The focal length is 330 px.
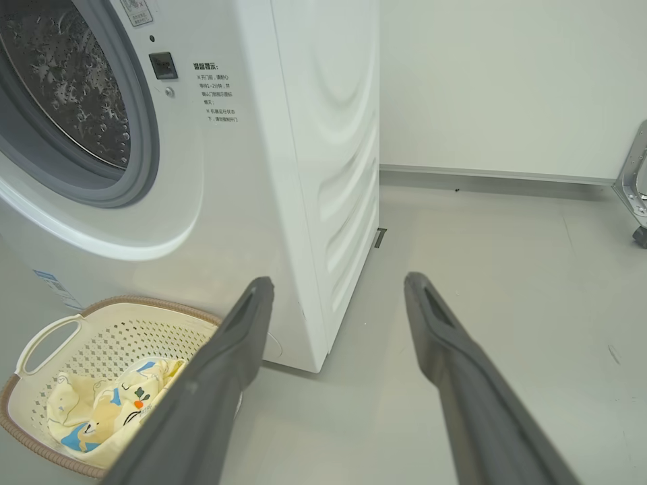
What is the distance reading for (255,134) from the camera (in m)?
0.290

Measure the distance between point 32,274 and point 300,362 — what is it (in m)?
0.804

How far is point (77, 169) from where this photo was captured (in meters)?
0.479

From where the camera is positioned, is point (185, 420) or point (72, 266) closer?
point (185, 420)

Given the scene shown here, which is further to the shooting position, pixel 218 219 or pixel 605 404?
pixel 605 404

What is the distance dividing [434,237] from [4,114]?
803 millimetres

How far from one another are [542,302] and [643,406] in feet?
0.719

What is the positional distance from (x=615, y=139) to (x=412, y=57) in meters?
0.531

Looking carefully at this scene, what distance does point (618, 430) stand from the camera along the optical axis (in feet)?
1.439

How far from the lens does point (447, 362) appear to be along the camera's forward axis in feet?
0.271

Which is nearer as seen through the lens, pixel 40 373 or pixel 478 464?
pixel 478 464

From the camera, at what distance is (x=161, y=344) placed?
595 mm

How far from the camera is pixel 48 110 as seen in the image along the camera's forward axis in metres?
0.487

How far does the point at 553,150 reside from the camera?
814 mm

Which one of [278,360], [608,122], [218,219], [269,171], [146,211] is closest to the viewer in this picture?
[269,171]

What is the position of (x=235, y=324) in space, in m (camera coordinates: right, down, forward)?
(-0.023, 0.022, 0.090)

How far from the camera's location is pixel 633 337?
54.2 cm

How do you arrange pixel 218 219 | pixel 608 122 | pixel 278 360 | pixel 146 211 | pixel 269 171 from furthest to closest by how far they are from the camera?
pixel 608 122, pixel 278 360, pixel 146 211, pixel 218 219, pixel 269 171

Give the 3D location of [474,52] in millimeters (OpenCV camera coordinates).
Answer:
(343, -433, 737)

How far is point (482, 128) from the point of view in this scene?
832 millimetres

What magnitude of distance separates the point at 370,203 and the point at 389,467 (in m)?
0.462

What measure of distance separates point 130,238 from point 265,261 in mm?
236

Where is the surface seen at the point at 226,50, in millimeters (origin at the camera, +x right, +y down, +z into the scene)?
(-72, -144, 252)
